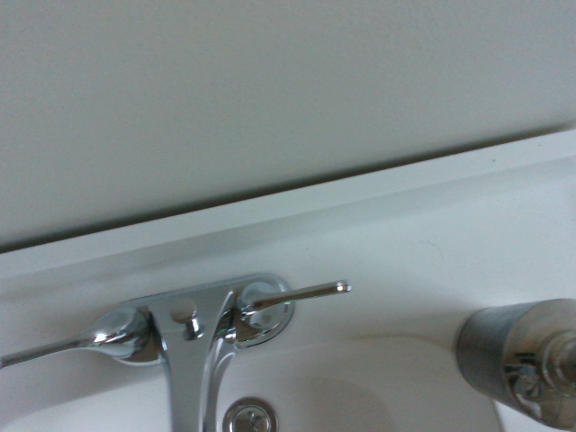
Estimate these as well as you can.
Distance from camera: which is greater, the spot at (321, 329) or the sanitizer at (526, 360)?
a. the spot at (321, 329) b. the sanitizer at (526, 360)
a
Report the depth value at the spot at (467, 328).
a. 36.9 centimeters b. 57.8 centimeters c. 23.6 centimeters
a
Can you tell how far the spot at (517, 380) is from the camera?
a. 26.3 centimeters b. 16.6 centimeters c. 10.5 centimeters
a
